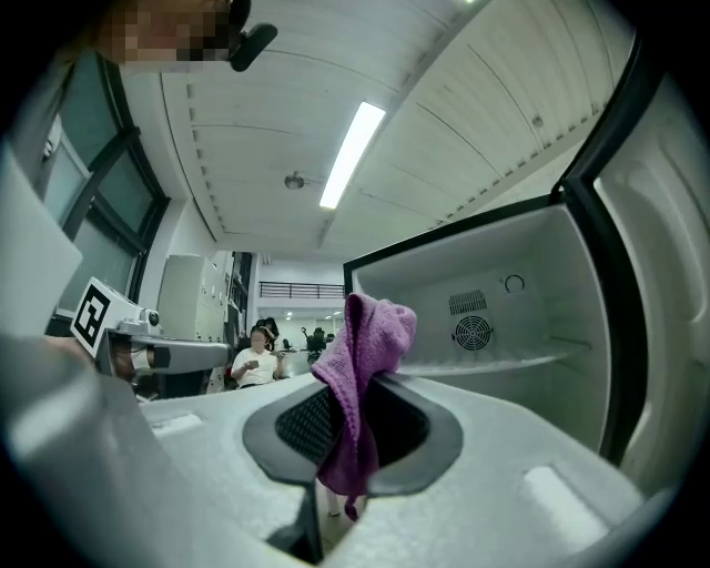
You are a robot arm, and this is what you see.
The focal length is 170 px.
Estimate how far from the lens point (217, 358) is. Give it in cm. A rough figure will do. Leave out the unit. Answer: 13
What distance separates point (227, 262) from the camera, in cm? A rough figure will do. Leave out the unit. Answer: 305
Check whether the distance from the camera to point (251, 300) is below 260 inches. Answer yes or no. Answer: Yes
